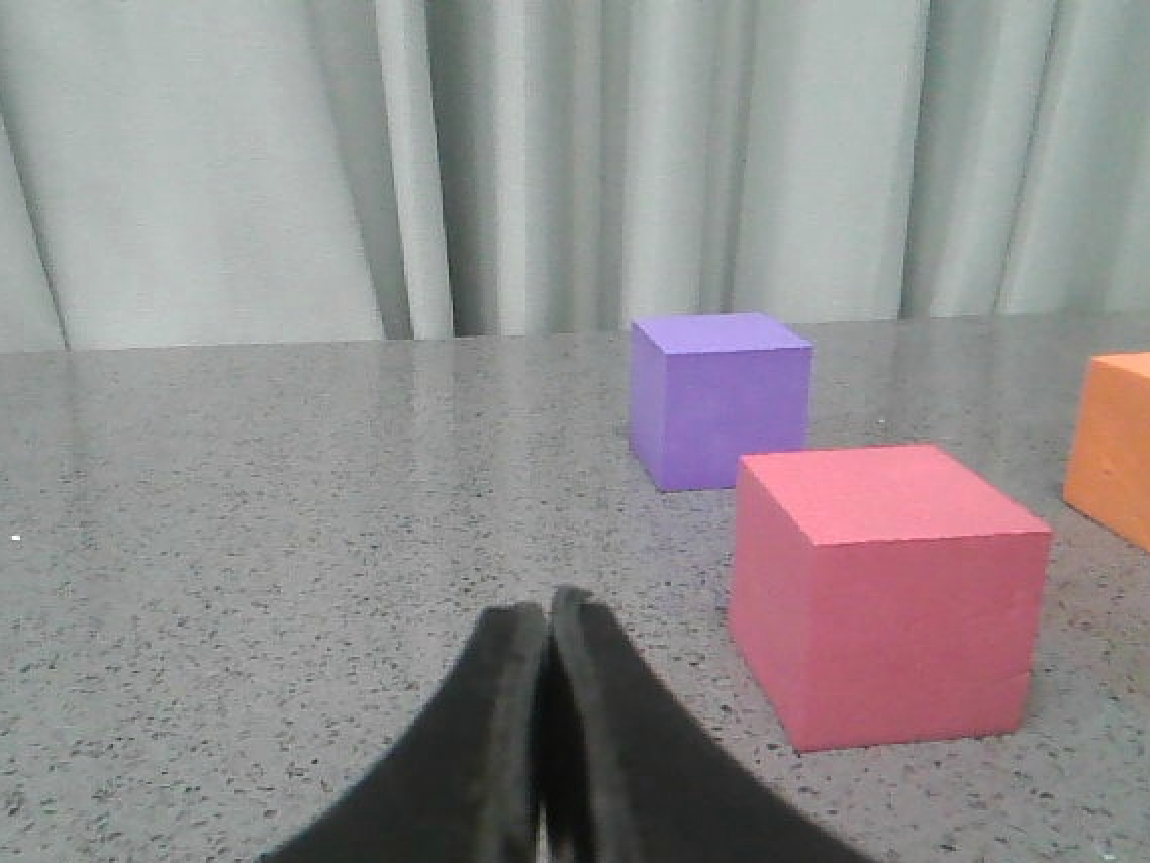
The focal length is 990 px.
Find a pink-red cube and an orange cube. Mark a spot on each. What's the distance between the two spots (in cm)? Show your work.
Pink-red cube: pixel (890, 585), depth ~ 23.8 cm
Orange cube: pixel (1128, 473), depth ~ 35.8 cm
Gap across the image ~ 12.8 cm
Depth gap = 35.8 - 23.8 = 12.0 cm
Distance = sqrt(gap across the image**2 + depth gap**2) = sqrt(12.8**2 + 12.0**2) = 17.5 cm
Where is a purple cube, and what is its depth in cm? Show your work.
Location: (718, 382)
Opposite edges: (631, 402), (807, 402)
Size in the image = 807 - 631 = 176 px
Actual size ~ 7.6 cm
Depth = focal length * actual size / size in the image = 990 * 7.6 / 176 = 42.8 cm
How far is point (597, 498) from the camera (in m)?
0.403
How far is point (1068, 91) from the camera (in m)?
0.644
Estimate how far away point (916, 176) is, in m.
0.691
